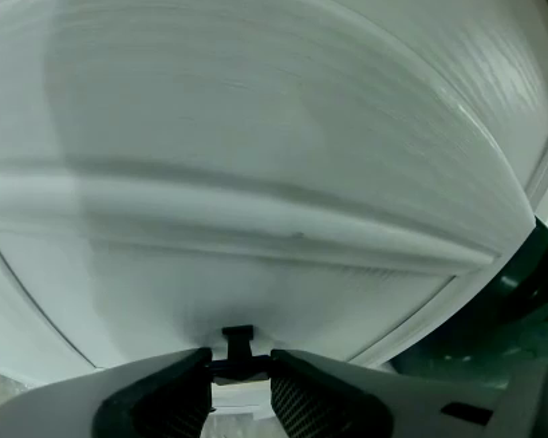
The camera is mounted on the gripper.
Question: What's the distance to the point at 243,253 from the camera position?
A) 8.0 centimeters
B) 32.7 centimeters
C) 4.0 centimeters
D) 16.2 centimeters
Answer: A

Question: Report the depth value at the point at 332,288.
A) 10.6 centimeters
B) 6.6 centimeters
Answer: A

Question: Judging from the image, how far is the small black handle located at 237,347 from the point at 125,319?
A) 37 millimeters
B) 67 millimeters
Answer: B

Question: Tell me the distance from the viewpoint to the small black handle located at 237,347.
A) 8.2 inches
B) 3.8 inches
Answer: B

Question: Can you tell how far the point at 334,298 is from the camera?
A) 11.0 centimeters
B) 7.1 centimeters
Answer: A

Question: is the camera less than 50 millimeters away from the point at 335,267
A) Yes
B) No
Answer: B

